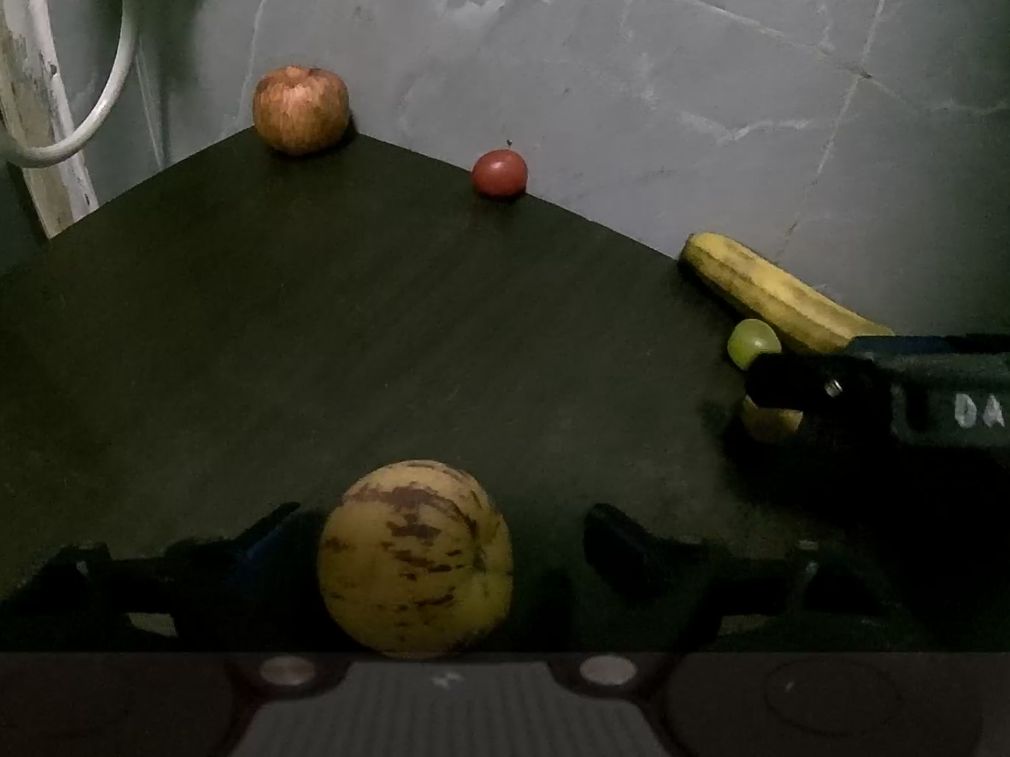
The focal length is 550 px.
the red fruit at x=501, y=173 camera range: 294mm.
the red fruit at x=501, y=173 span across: 32mm.
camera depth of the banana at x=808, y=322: 222mm.
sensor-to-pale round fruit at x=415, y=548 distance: 118mm.
